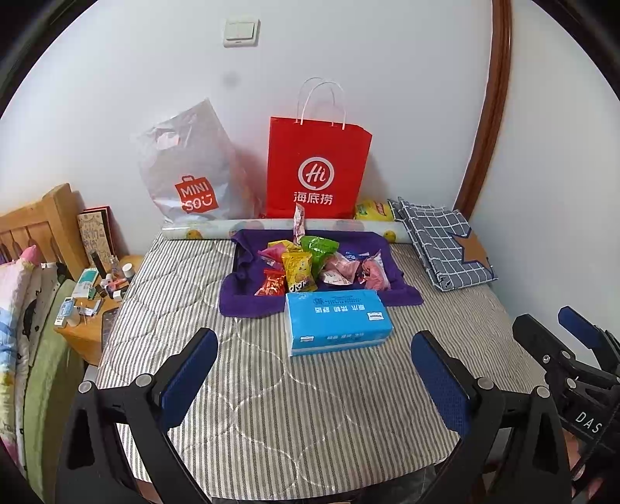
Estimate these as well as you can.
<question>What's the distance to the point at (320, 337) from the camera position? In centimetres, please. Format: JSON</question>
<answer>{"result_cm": 32.1}</answer>
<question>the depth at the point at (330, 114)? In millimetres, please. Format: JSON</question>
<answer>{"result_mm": 551}</answer>
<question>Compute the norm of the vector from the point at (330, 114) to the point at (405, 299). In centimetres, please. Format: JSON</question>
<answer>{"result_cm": 50.2}</answer>
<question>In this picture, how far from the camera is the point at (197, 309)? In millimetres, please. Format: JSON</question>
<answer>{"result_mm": 382}</answer>
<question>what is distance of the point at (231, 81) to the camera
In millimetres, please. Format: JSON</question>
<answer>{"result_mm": 448}</answer>
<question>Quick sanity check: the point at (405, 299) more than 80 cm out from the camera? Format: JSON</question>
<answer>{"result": false}</answer>
